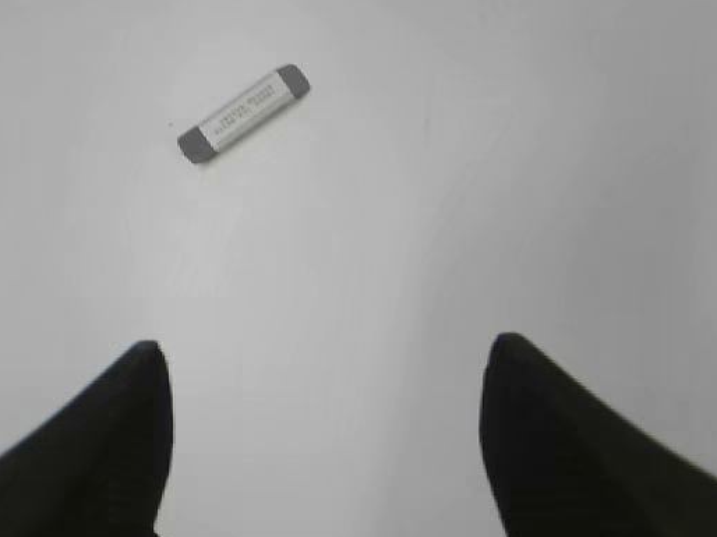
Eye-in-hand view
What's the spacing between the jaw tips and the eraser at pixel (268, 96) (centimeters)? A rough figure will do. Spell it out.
Twenty-one centimetres.
